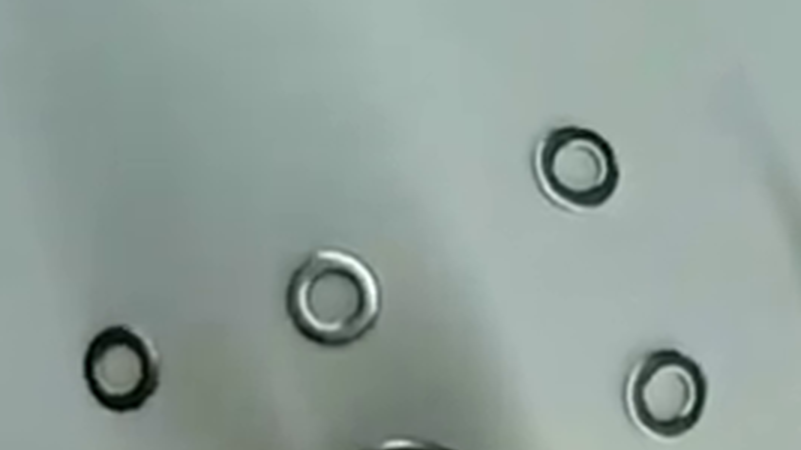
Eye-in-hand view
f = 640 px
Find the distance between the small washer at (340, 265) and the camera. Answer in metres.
0.134
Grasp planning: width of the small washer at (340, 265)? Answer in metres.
0.019
